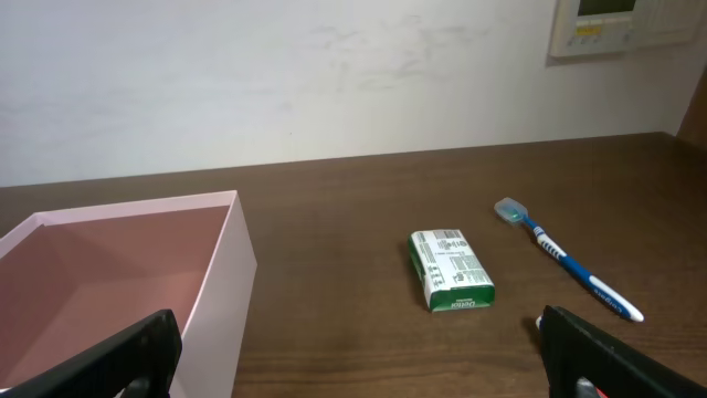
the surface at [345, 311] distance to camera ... 32.3 cm
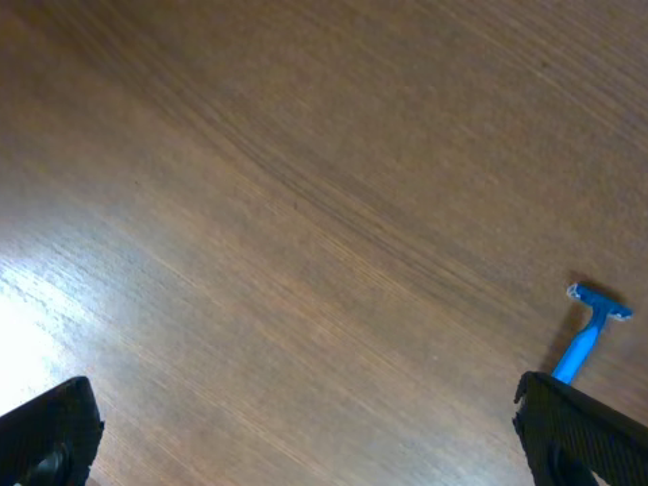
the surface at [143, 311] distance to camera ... 35.6 cm
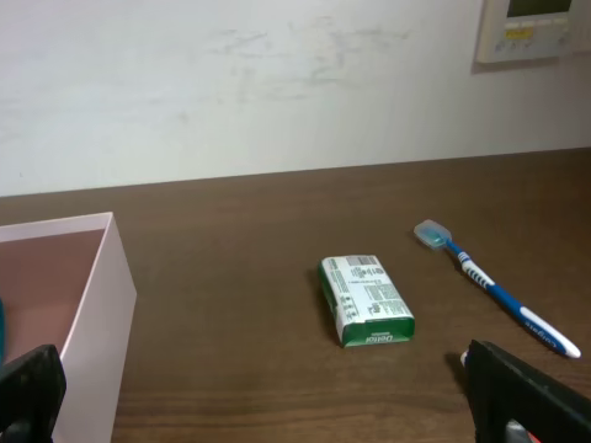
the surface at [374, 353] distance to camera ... 31.5 cm
